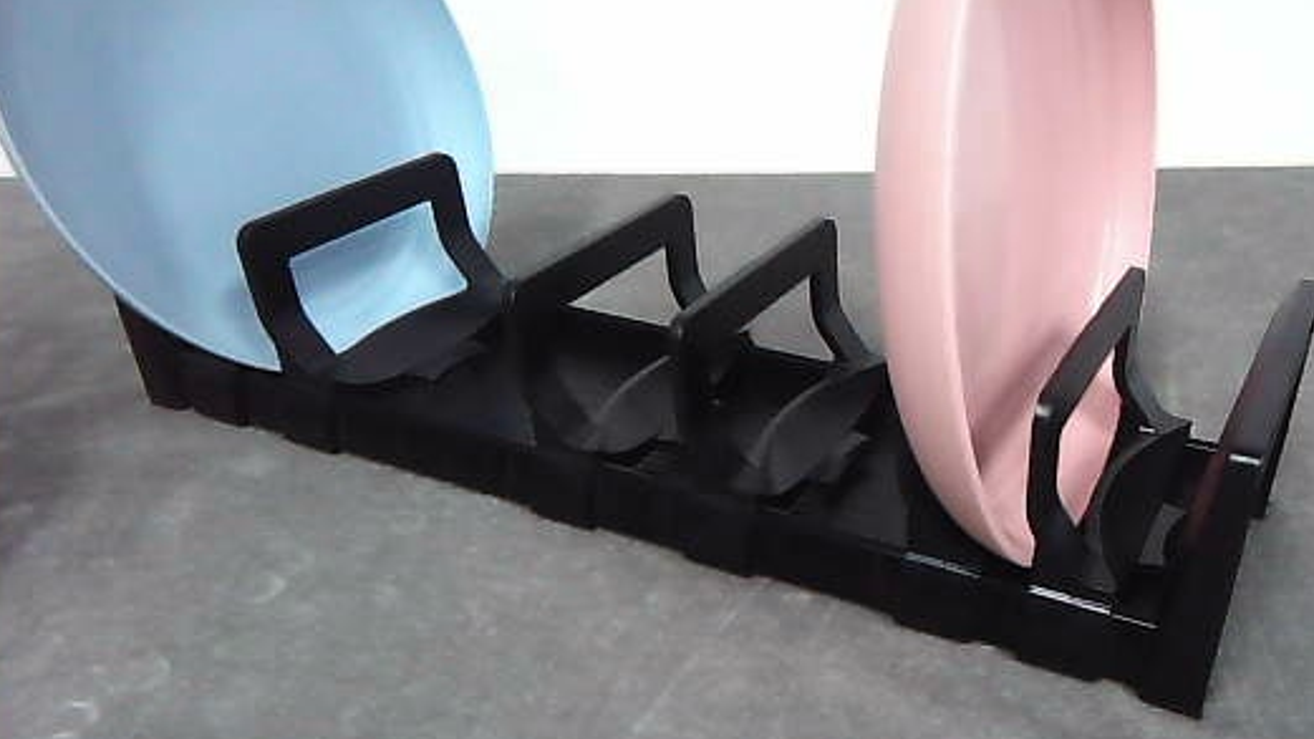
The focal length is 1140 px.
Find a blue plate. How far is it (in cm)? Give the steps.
Position in the image: (187, 81)
Endpoints: (8, 148), (490, 148)
Size in pixels = 490 - 8 = 482 px
True size ≈ 18.4 cm
Distance from the camera = focal length · true size / size in pixels = 1140 · 18.4 / 482 = 43.5 cm
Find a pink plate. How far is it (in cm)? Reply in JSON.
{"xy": [1017, 112], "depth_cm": 33.7}
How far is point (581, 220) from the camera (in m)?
0.624
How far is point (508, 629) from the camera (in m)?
0.330
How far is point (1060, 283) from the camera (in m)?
0.385
